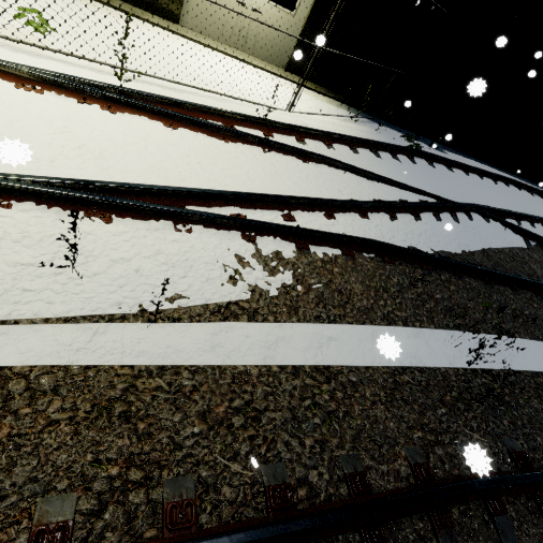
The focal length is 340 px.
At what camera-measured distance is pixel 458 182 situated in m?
8.80

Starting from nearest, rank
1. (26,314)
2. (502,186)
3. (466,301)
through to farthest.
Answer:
(26,314) → (466,301) → (502,186)

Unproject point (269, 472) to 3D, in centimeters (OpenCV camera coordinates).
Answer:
(-1, 139, 247)

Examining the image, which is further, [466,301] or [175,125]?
[466,301]

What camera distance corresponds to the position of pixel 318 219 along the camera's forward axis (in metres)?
4.76

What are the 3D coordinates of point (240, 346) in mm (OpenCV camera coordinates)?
(-274, 677, 3205)

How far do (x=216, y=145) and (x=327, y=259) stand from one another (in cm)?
237

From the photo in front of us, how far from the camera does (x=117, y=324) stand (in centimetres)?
287

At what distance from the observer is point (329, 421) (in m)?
2.98

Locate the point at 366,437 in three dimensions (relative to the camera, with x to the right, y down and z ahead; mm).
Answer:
(818, 1410, 2993)

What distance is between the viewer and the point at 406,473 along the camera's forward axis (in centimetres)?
289

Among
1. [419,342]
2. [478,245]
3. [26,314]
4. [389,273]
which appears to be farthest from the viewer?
[478,245]

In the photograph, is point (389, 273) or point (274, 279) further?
point (389, 273)

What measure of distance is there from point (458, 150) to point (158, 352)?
1354 cm

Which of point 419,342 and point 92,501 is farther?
point 419,342

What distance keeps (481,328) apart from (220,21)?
9101mm

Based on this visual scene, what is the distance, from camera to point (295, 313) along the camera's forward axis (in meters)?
3.69

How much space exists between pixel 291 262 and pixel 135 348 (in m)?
1.94

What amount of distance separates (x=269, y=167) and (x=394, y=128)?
24.7ft

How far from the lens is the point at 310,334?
3640mm

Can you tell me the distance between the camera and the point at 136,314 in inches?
116

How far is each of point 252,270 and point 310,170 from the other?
278 centimetres

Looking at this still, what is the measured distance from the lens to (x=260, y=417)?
2.76 meters
